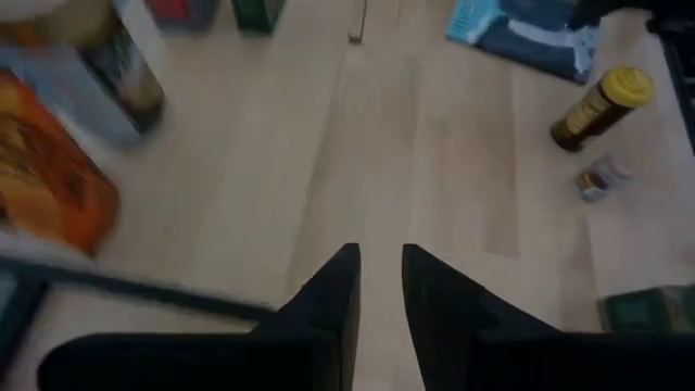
Quick one: point <139, 308> or point <275, 340>, which is farther out from the camera? Answer: point <139, 308>
Quick one: point <632, 287> or point <563, 142>, which is farther out from the camera? Answer: point <563, 142>
Quick one: point <478, 211> or point <506, 39>, which is farther out from the camera? Answer: point <506, 39>
What's the depth of point <438, 276> in this frame? Use millimetres. Just the number. Answer: 81
If I drew a straight line from point <632, 287> to point <563, 142>, how long would it be? Use millimetres. Just the number. Answer: 183
Could you tell me how far apart point <478, 211> and point <275, 340> really are? Use millimetres. Just the number. Answer: 395
